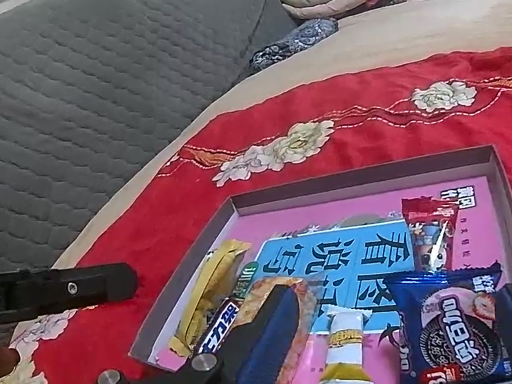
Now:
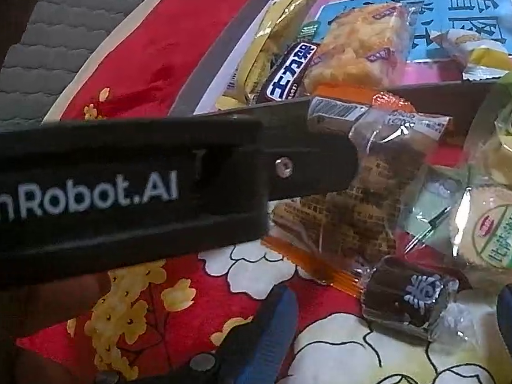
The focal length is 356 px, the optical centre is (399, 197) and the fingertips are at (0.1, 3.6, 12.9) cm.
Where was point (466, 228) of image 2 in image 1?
out of view
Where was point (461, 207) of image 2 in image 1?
out of view
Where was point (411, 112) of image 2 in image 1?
out of view
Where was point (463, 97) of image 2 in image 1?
out of view
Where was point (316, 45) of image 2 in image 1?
[239, 309]
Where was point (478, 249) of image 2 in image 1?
out of view
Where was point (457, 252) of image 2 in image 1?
out of view
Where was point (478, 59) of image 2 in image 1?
[332, 373]
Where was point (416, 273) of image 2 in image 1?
out of view
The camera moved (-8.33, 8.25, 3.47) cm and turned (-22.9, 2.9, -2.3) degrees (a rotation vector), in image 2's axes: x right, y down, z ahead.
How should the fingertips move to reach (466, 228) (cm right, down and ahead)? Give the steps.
Same point in image 1: out of view, so can't triangulate
Depth by eye ≈ 13.3 cm
Right of the camera = (x − centre x) × depth ÷ focal length = (466 − 399) × 13.3 ÷ 356 = 2.5 cm
Down from the camera = (y − centre y) × depth ÷ focal length = (228 − 197) × 13.3 ÷ 356 = 1.2 cm
From the fingertips = (right, down, depth) − fingertips = (2.5, 1.2, 13.3) − (0.1, 3.6, 12.9) = (2.4, -2.4, 0.4) cm
If I closed now, would that point be between the fingertips? no
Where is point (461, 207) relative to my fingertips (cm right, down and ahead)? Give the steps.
Same point in image 1: out of view, so can't triangulate
Depth by eye ≈ 13.8 cm
Right of the camera = (x − centre x) × depth ÷ focal length = (461 − 399) × 13.8 ÷ 356 = 2.4 cm
Down from the camera = (y − centre y) × depth ÷ focal length = (207 − 197) × 13.8 ÷ 356 = 0.4 cm
From the fingertips = (right, down, depth) − fingertips = (2.4, 0.4, 13.8) − (0.1, 3.6, 12.9) = (2.3, -3.2, 0.9) cm
If I closed now, would that point be between the fingertips? no
